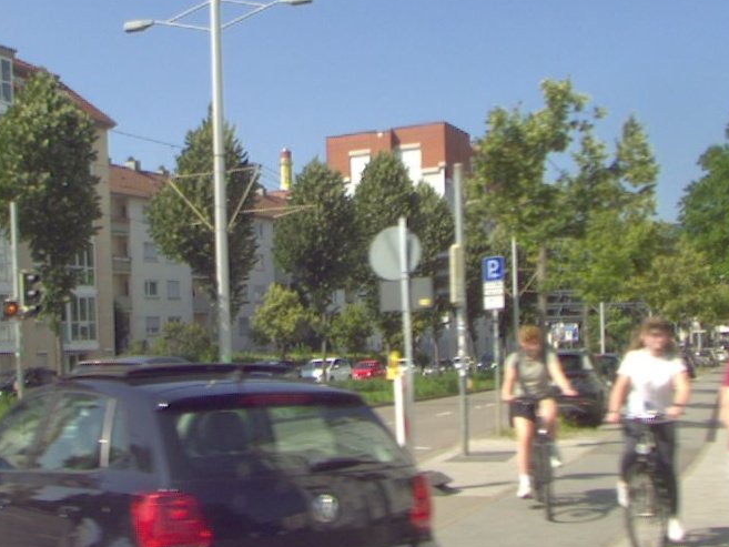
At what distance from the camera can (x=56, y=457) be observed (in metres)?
5.09

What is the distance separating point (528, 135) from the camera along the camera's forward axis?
20461 mm

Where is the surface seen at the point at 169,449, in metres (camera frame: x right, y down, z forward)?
(-0.79, 0.68, 4.30)

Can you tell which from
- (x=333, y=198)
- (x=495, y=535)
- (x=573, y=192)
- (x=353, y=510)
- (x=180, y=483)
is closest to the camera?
(x=180, y=483)

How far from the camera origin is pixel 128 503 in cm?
420

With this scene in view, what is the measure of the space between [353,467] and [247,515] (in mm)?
549

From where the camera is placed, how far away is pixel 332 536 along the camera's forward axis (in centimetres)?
436

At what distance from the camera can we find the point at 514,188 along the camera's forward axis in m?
20.8

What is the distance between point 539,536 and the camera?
9.62m

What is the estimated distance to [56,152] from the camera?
1254 inches

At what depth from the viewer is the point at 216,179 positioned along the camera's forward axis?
34079 mm

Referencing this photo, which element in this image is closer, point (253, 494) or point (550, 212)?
point (253, 494)

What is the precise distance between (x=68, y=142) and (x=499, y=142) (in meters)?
16.7

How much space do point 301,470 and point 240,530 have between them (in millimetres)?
810

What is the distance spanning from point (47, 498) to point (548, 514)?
6.56 m

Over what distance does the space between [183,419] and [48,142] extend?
93.4 feet

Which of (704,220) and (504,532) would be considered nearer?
(504,532)

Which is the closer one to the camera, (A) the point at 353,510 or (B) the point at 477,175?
(A) the point at 353,510

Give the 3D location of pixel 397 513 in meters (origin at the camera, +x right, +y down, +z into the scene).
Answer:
(0.14, 1.03, 4.88)

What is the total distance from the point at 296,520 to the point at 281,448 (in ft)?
5.16

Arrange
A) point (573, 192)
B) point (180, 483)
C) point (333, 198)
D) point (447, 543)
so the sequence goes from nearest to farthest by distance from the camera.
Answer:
point (180, 483), point (447, 543), point (573, 192), point (333, 198)

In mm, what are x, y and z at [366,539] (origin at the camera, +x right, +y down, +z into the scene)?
(6, 1057, 4482)

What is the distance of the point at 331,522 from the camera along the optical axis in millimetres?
4329
